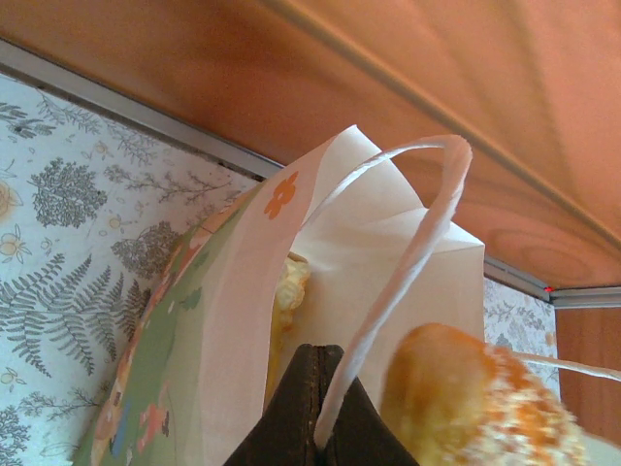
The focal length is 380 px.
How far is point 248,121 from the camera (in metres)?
0.416

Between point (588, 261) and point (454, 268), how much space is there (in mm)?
645

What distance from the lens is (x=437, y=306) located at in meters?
0.222

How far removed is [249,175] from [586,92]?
1.116 ft

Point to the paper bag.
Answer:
(243, 320)

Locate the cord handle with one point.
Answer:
(408,252)

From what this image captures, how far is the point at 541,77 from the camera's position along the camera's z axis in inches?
12.40

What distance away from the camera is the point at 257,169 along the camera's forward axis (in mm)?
459

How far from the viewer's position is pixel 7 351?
28.9cm

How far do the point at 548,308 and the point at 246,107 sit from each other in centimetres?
75.8

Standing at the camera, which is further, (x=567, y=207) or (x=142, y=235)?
(x=567, y=207)

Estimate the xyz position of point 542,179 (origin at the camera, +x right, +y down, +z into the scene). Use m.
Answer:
(0.285, -0.065, 0.461)

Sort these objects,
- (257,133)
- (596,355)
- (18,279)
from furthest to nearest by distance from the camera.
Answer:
(596,355), (257,133), (18,279)

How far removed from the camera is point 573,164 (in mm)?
425

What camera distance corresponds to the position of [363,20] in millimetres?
286

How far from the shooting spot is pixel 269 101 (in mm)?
383

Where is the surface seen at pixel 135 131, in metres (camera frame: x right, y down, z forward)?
(-0.176, -0.100, 0.376)

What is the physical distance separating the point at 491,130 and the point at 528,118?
3.5cm

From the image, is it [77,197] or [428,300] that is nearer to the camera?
[428,300]
